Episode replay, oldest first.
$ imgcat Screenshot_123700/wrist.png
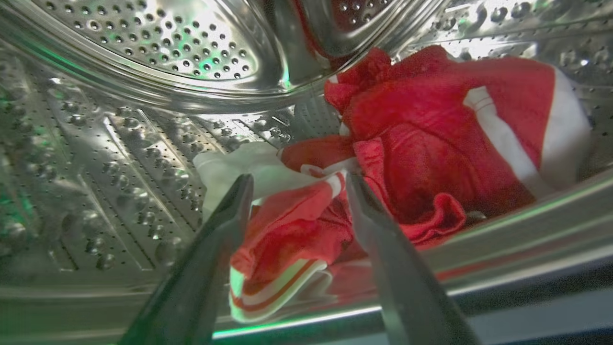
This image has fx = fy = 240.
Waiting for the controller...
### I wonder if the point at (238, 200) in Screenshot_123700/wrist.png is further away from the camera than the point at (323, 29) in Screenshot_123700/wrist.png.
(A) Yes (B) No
(B)

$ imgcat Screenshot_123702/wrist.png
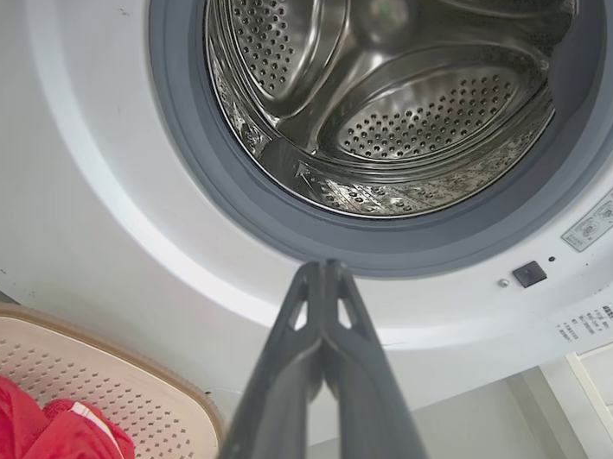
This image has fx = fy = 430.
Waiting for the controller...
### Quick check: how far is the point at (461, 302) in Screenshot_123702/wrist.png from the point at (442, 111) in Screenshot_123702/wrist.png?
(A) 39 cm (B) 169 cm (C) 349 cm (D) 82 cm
(A)

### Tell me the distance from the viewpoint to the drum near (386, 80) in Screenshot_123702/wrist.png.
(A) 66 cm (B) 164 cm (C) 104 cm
(A)

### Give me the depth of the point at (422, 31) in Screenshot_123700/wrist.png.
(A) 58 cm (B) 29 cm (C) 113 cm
(B)

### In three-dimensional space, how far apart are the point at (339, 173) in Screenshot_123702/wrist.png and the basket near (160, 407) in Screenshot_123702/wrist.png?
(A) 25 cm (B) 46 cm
(B)

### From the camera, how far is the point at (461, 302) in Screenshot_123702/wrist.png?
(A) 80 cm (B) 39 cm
(B)

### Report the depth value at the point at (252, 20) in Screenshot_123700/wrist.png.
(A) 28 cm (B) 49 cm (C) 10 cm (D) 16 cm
(A)

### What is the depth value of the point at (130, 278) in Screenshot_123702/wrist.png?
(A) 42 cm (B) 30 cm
(A)

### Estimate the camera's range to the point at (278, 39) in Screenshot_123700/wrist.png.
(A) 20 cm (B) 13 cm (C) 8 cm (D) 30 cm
(D)

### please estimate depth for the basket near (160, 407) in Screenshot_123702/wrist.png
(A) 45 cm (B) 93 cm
(A)

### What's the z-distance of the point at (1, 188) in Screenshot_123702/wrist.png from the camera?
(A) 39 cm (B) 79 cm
(A)

